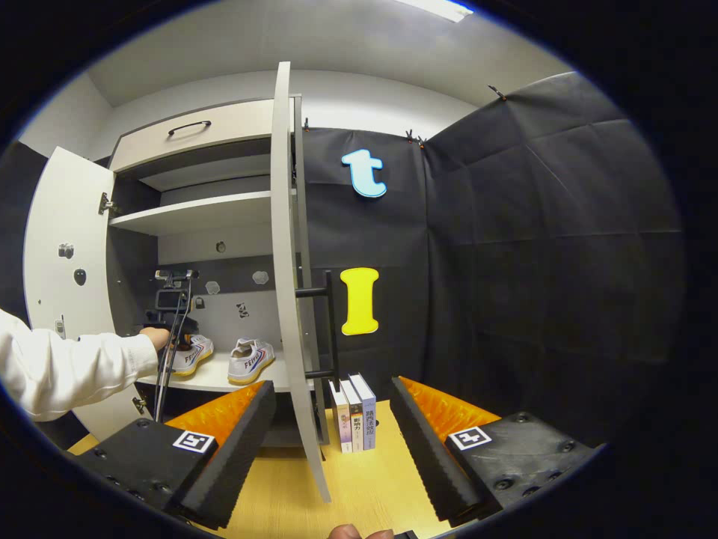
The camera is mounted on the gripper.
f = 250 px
Query: Camera distance of the surface at (411, 278)?
Result: around 110.0 centimeters
Query: farther from camera: the surface at (389, 158) than the surface at (244, 337)?
Result: yep
Query: Answer this for the image: the surface at (383, 412) closer to the camera than the surface at (353, 147)?
Result: yep
